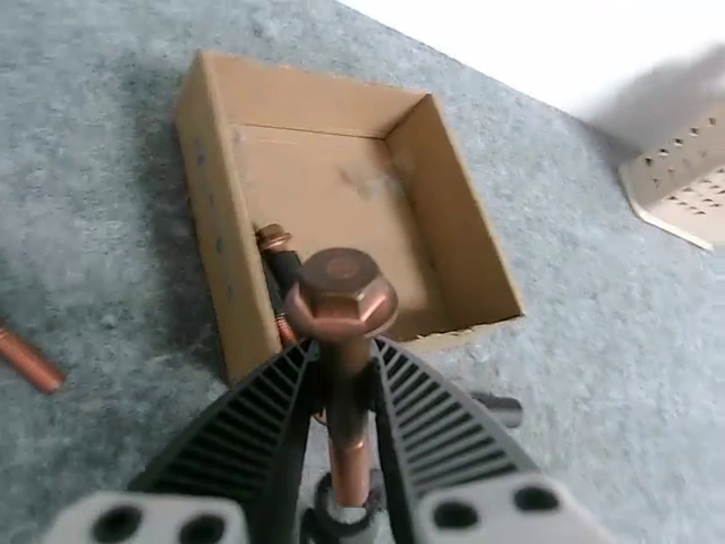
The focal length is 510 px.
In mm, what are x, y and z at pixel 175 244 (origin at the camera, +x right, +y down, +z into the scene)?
(-93, -14, 253)

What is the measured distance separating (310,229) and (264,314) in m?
0.108

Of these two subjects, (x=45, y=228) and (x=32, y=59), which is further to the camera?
(x=32, y=59)

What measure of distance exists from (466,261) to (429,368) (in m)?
0.212

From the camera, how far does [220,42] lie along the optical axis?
13.03 inches

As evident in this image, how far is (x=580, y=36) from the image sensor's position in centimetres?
47.0

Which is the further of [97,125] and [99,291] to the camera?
[97,125]

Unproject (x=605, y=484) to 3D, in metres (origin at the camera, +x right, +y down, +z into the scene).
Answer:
(0.158, 0.139, 0.337)

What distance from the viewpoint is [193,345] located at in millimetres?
235

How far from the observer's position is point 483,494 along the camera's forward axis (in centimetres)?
7.5

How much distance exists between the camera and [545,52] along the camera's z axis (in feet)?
1.585

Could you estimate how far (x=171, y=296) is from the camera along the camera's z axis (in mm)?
240

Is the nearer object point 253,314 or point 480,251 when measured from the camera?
point 253,314

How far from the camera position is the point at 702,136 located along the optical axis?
19.43 inches

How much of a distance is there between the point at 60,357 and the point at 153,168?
107 millimetres

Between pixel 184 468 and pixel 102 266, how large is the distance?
0.171m

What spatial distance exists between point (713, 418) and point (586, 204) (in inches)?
8.58

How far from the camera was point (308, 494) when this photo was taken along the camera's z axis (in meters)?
0.232

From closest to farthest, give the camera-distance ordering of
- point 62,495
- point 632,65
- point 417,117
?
point 62,495, point 417,117, point 632,65

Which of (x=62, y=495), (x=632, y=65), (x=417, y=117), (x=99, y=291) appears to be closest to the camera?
(x=62, y=495)

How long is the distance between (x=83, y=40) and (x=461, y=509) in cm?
30.7

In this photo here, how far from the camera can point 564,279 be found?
0.418 m

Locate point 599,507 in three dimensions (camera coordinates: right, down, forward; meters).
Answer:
(0.149, 0.149, 0.325)
